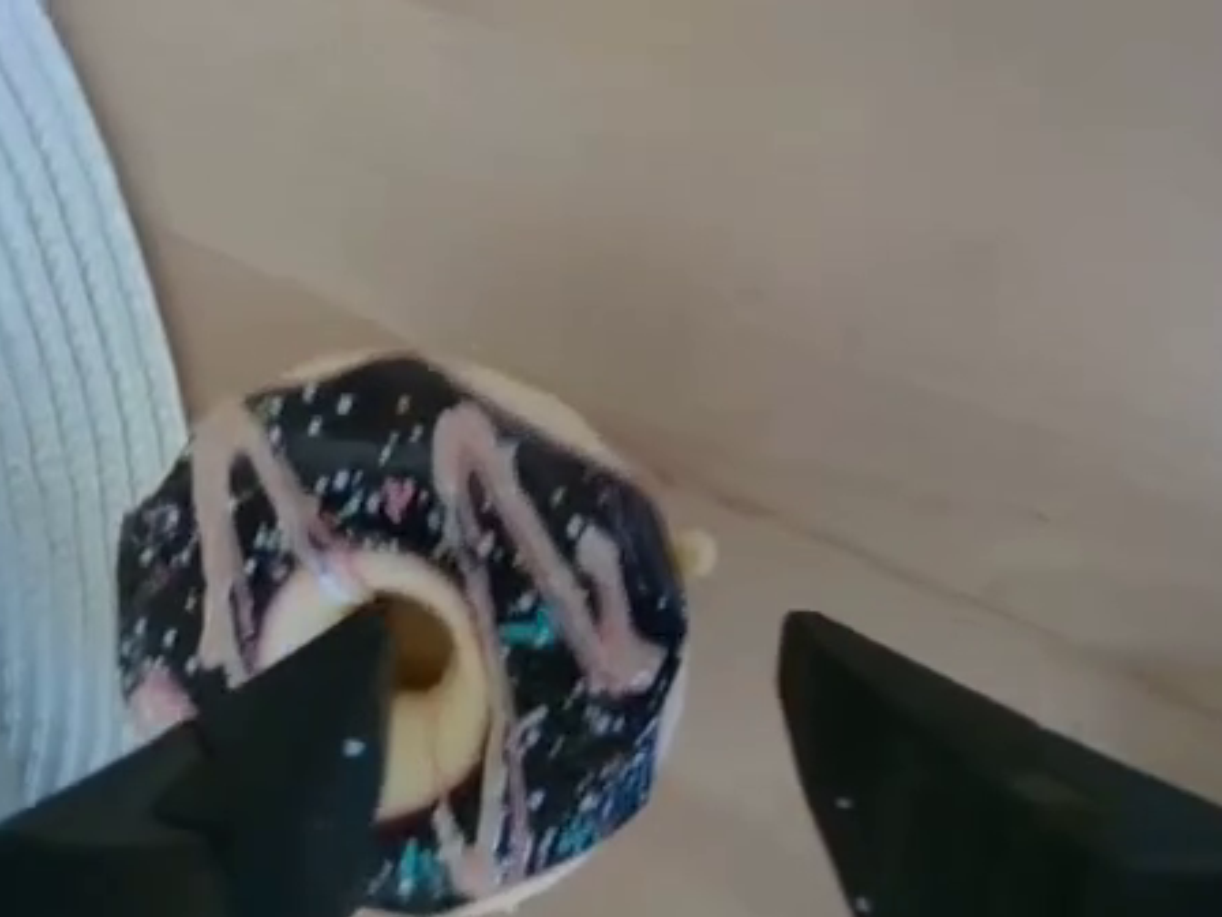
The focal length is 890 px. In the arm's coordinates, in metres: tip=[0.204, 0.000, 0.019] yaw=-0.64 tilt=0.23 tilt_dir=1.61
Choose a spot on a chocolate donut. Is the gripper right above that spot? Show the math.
Chocolate donut: at (465, 585)
Where the gripper would land: (603, 644)
Gap right in the picture ≈ -0.015 m
Gap up in the picture ≈ 0.010 m
Picture right, in the arm's axes = (cos(yaw), sin(yaw)) = (cos(-0.64), sin(-0.64)) = (0.802, -0.597)
Picture up, in the arm's axes = (-sin(yaw), cos(yaw)) = (0.597, 0.802)
Move = gap right × picture right + gap up × picture up = -0.015 × (0.802, -0.597) + 0.010 × (0.597, 0.802) = (-0.006, 0.017) m
New position = tip + move = (0.204, 0.000) + (-0.006, 0.017) = (0.198, 0.017) m
Distance to move = √((-0.006)² + 0.017²) = 0.018 m
Lined up (within 0.02 m)? 0.018 < 0.02, so yes
